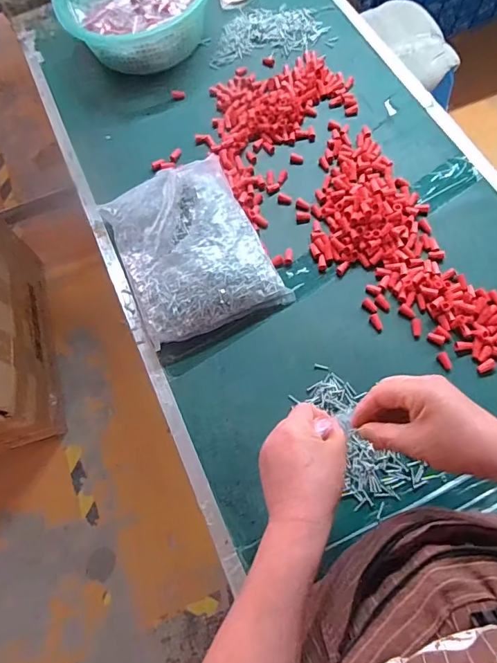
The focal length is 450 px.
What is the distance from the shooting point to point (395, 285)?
629mm

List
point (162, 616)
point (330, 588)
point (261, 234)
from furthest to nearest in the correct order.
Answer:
1. point (162, 616)
2. point (261, 234)
3. point (330, 588)

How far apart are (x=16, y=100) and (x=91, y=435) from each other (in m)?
1.455

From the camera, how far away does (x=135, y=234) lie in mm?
670

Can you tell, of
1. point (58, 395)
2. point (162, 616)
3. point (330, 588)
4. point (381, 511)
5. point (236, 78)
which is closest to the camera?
point (330, 588)

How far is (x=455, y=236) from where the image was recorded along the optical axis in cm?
65.6

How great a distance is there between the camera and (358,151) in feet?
2.337

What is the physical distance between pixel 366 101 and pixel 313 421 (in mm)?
600

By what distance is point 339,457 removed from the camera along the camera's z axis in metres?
0.419

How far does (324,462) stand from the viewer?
1.317 ft

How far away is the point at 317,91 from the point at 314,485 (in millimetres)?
664

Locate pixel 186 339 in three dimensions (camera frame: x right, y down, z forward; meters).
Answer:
(-0.086, 0.011, 0.628)

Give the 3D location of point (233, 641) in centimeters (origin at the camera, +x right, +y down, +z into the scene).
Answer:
(-1.1, 22.6, 33.4)

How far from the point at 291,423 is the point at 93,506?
1051mm

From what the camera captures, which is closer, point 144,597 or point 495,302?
point 495,302

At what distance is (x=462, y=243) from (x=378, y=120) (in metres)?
0.264

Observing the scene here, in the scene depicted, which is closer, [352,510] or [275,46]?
[352,510]

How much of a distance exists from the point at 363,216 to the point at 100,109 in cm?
52.2

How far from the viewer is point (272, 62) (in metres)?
0.804

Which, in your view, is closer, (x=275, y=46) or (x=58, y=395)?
(x=275, y=46)

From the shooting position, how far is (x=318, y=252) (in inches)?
25.99

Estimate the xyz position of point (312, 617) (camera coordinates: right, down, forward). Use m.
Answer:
(0.056, 0.249, 0.395)

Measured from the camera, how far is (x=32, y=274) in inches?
58.51
